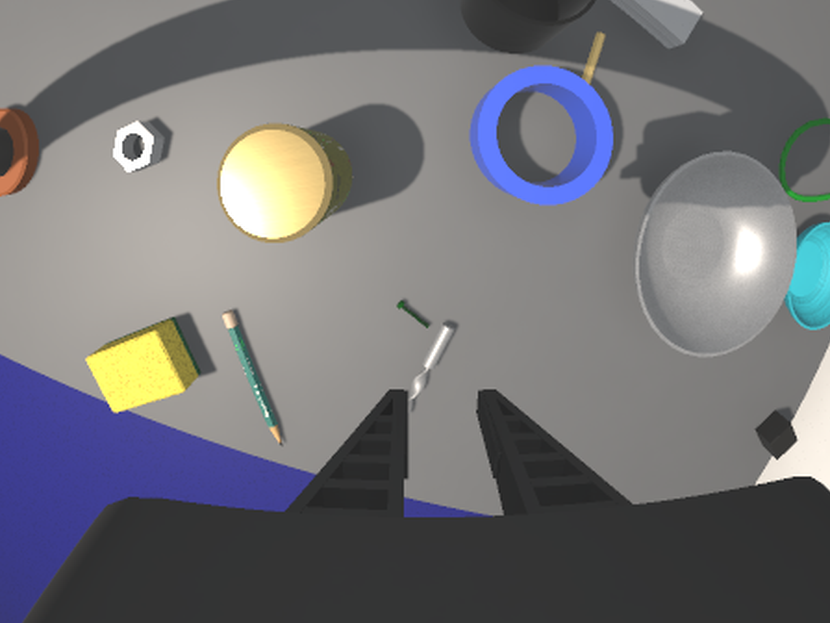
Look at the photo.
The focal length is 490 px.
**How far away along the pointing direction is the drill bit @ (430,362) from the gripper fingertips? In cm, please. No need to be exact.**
Around 28cm

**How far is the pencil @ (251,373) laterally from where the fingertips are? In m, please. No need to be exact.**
Left 0.15m

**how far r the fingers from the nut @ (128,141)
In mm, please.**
Around 388mm

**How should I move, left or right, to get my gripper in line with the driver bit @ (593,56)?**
Right

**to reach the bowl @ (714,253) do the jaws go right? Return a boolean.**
True

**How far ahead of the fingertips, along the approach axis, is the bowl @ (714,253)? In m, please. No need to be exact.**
Around 0.28m

